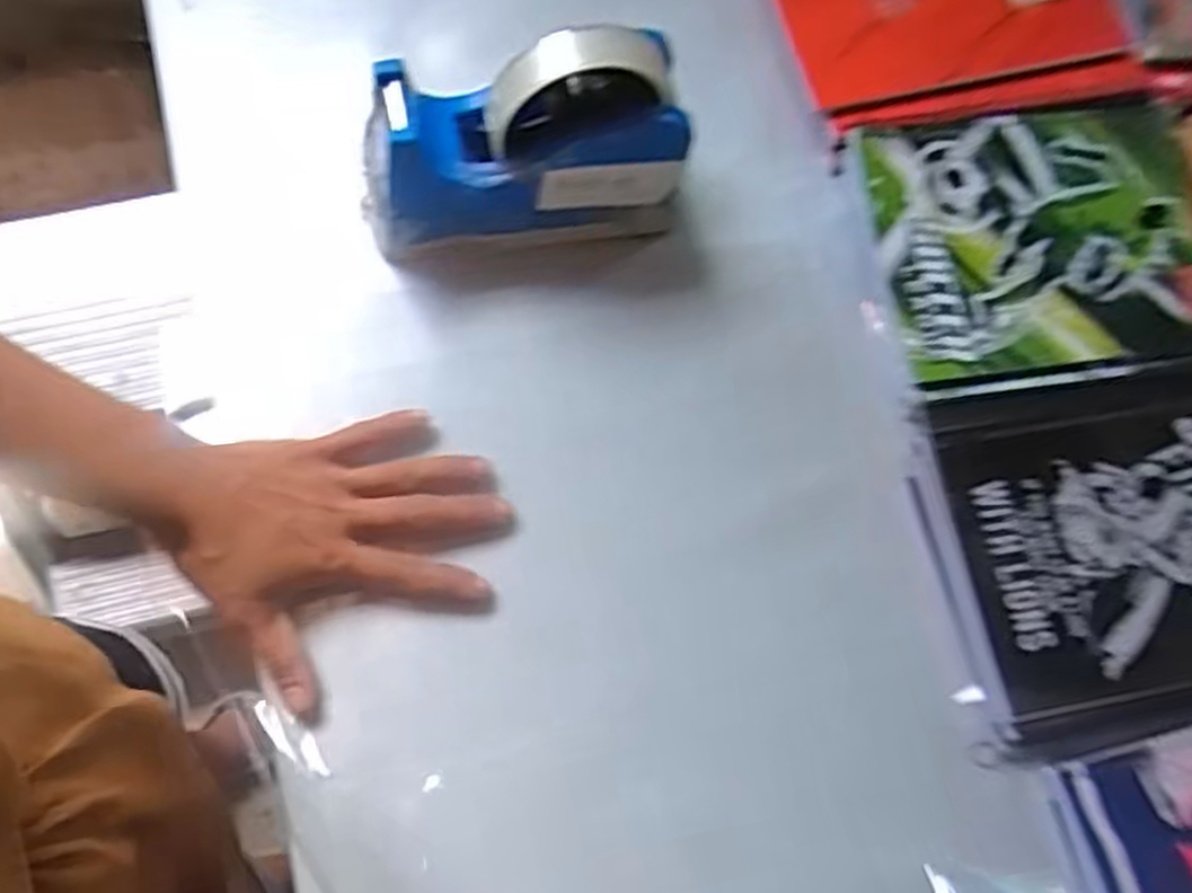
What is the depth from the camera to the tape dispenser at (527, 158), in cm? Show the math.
Opposite edges: (362, 160), (691, 123)
Physical size across the view ≈ 16.2 cm
Size in pixels = √((691 - 362)² + (160 - 123)²) = 331 px
Focal length ≈ 890 px
Distance = focal length · physical size / size in pixels = 890 · 16.2 / 331 = 43.6 cm
